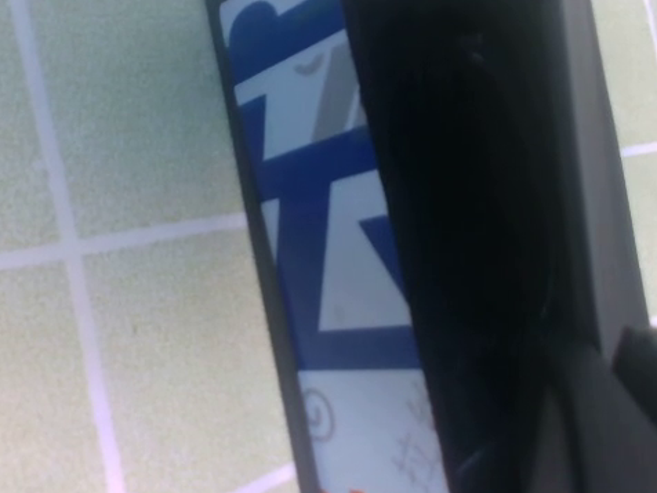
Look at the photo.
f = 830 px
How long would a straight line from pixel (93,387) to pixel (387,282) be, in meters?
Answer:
about 0.051 m
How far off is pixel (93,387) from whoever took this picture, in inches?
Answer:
about 5.2 in
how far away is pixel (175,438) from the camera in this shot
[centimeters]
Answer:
about 14.0 cm
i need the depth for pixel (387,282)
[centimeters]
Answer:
about 12.0 cm
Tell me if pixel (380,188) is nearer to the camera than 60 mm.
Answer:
no
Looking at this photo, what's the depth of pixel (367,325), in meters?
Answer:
about 0.125 m
